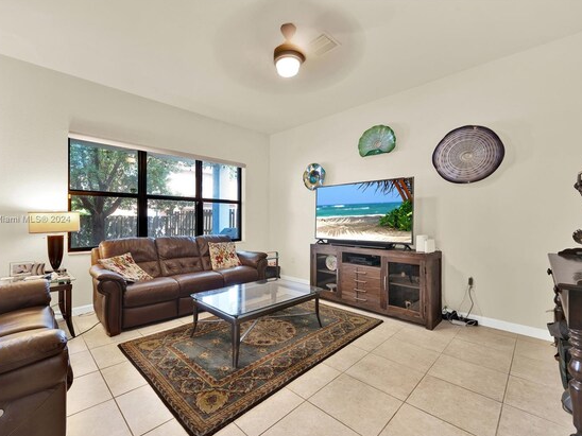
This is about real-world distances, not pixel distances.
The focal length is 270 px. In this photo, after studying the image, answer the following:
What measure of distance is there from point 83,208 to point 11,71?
5.04ft

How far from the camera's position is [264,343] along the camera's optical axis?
7.77 feet

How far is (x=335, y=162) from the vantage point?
415 centimetres

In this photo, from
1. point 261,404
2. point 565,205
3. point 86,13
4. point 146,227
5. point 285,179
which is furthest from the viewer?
point 285,179

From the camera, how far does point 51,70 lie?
9.10 ft

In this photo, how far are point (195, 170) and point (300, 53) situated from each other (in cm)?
253

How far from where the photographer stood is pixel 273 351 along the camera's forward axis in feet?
7.31

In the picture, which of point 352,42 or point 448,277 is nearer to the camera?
point 352,42

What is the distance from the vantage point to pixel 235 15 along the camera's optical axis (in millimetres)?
2069

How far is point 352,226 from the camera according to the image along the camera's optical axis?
139 inches

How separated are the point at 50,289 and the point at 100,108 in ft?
7.14

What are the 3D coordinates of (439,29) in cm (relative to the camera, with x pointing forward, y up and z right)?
(236, 160, 124)

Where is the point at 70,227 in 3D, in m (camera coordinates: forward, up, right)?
(2.58, -0.10, -2.28)

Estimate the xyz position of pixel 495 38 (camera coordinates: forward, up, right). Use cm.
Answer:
(251, 160, 181)

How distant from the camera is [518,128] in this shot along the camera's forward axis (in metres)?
2.75

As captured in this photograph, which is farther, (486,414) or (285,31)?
(285,31)

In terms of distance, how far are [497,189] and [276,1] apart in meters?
2.70

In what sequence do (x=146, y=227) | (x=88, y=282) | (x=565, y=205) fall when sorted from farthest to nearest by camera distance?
1. (x=146, y=227)
2. (x=88, y=282)
3. (x=565, y=205)

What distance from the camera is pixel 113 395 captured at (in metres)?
1.64

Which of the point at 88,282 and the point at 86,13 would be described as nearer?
the point at 86,13

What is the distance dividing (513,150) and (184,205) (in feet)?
13.5

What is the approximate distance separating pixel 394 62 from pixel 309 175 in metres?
1.99

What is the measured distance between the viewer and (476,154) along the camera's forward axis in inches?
116
